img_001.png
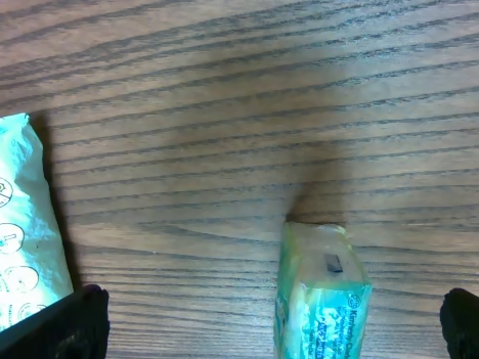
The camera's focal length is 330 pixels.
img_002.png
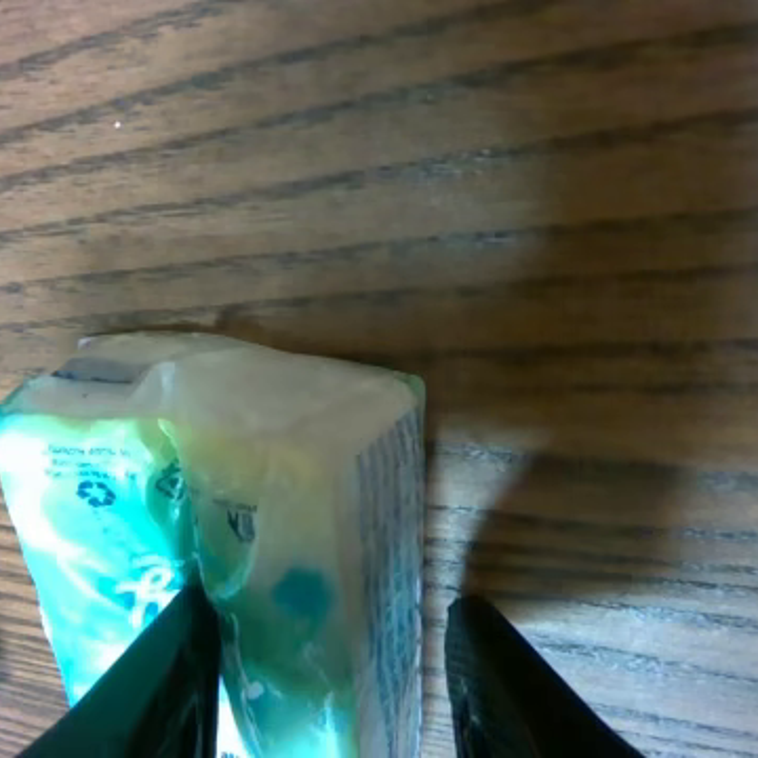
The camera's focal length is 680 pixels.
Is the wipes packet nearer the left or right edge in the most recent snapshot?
left
